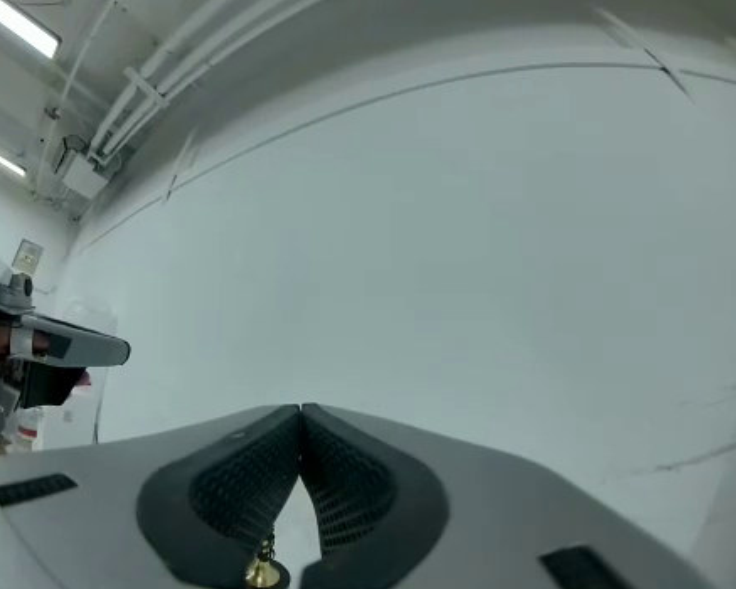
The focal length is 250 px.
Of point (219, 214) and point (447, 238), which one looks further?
point (219, 214)

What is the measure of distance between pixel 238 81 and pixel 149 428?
9.084 feet

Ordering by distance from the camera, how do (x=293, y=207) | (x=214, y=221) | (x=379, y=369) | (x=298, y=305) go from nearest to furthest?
(x=379, y=369), (x=298, y=305), (x=293, y=207), (x=214, y=221)

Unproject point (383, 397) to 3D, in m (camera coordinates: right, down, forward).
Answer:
(0.036, 0.216, 0.526)

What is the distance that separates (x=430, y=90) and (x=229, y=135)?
1.234 meters

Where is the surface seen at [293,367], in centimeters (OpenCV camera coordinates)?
(-18.0, 18.7, 61.0)

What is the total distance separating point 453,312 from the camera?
21.45 inches

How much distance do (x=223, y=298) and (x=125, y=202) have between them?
94.83 inches

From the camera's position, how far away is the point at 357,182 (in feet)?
2.472

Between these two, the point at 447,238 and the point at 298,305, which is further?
the point at 298,305

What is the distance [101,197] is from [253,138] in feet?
13.556

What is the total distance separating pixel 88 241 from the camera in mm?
2070

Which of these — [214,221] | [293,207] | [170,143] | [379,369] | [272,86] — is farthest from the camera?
[170,143]

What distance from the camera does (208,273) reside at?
2.801ft

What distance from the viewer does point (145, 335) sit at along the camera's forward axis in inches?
34.66

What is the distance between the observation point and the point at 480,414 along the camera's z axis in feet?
1.518

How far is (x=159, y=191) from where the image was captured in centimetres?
140.3

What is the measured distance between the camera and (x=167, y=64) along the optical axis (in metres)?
1.046

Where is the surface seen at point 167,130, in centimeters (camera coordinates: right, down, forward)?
(-230.4, -199.7, 207.1)

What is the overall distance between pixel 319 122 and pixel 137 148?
332.6 centimetres

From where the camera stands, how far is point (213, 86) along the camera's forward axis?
2017mm

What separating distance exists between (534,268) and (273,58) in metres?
2.582

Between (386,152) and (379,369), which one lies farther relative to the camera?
(386,152)
